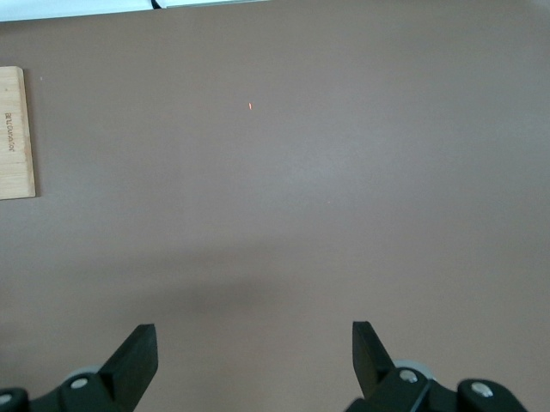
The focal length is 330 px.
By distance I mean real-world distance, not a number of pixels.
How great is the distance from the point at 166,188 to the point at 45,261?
26.8 cm

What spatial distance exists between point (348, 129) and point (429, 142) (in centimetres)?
15.4

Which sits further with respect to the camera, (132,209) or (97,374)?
(132,209)

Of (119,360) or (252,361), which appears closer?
(119,360)

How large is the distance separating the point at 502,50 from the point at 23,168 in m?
0.91

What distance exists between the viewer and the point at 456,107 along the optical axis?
2.030 ft

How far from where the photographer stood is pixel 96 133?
2.032ft

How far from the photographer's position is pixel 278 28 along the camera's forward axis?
2.021 ft

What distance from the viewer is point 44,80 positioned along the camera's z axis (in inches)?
24.30

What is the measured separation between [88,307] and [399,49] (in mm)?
761

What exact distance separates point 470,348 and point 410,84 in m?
0.51

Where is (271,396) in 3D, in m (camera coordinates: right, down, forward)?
(-0.010, 0.361, 0.627)

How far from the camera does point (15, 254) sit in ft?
2.04

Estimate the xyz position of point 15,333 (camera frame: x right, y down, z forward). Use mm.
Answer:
(-494, 239, 623)

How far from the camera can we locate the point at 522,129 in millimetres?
619

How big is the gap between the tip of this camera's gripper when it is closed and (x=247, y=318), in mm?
487

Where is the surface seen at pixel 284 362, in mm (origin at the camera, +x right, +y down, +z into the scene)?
(15, 294, 626)

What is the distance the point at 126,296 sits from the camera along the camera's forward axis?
62.4 cm

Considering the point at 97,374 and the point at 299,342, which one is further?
the point at 299,342

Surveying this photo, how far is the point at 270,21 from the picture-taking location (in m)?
0.62

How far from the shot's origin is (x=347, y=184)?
621 millimetres

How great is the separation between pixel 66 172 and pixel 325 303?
54.5cm

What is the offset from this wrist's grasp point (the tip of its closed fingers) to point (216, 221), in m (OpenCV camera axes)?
(-0.101, -0.033, 0.458)

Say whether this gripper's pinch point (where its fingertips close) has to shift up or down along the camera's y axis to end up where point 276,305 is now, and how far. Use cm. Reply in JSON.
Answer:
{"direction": "down", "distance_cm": 12.4}

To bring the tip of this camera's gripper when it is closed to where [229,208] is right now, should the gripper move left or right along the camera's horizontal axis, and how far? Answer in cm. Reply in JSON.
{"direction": "left", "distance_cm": 7.7}
